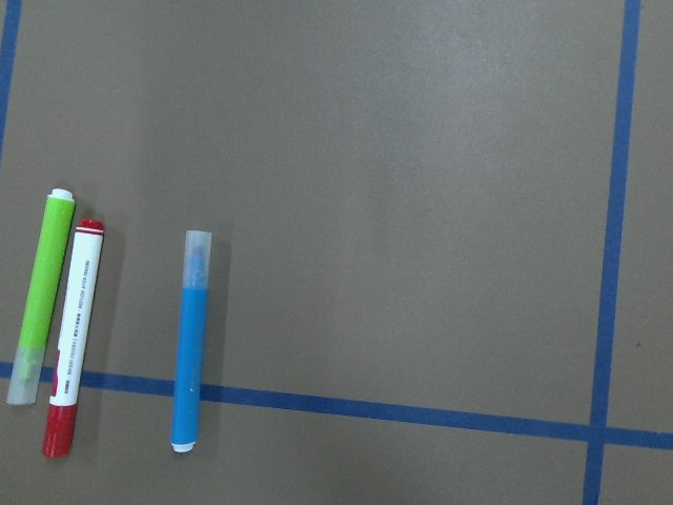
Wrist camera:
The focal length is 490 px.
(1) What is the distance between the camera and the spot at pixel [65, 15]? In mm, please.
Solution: 318 millimetres
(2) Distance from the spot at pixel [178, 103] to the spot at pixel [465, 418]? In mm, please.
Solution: 269 millimetres
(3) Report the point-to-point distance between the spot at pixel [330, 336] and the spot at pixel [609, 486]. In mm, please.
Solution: 194 millimetres
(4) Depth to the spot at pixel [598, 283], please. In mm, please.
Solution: 302 millimetres
